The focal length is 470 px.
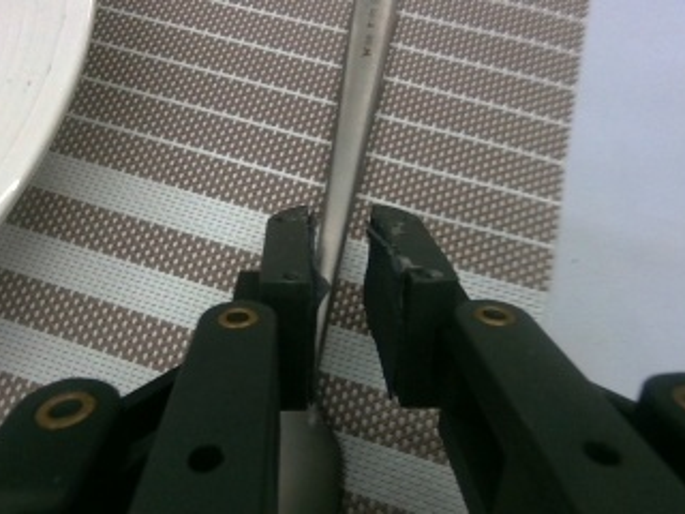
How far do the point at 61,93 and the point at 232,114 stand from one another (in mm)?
50

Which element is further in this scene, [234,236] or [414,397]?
[234,236]

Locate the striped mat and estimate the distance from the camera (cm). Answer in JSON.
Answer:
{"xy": [172, 193], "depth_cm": 11.9}

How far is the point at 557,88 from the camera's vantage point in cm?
13.8

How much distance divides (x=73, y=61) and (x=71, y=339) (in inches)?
2.46

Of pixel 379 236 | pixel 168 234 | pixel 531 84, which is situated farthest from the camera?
pixel 531 84

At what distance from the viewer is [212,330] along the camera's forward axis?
67mm

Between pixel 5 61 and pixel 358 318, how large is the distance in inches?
3.81

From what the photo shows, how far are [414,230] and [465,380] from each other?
0.033m

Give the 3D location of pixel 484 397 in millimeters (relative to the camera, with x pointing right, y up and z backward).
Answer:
(19, -19, -64)

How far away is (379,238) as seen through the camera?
93mm

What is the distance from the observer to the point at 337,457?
0.100m

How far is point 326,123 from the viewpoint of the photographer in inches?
5.10

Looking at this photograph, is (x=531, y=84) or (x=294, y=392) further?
(x=531, y=84)

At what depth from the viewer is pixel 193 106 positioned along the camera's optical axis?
128 mm

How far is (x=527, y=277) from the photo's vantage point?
0.119 meters

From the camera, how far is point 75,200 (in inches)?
4.60

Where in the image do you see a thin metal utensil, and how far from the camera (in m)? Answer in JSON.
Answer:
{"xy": [356, 129], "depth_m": 0.121}

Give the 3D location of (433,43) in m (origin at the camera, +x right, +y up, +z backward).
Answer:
(0.027, 0.064, -0.141)
